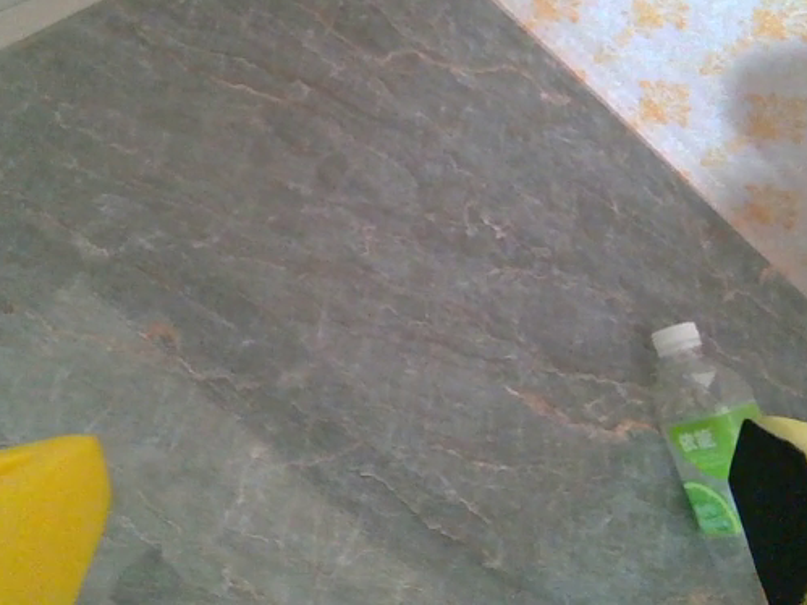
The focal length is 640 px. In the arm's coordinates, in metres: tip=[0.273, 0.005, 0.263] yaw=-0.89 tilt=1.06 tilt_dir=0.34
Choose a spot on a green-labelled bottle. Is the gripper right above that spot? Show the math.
Green-labelled bottle: at (699, 435)
Where the gripper would land: (144, 536)
Offset right in the picture ≈ 0.336 m
Offset up in the picture ≈ 0.065 m
Picture right, in the arm's axes = (cos(yaw), sin(yaw)) = (cos(-0.89), sin(-0.89)) = (0.629, -0.777)
Picture up, in the arm's axes = (-sin(yaw), cos(yaw)) = (0.777, 0.629)
Move = offset right * picture right + offset up * picture up = 0.336 * (0.629, -0.777) + 0.065 * (0.777, 0.629) = (0.262, -0.220) m
Goal = tip + move = (0.273, 0.005) + (0.262, -0.220) = (0.535, -0.215) m
Distance to move = sqrt(0.262^2 + (-0.220)^2) = 0.342 m
Lined up (within 0.02 m)? 0.342 >= 0.02, so no
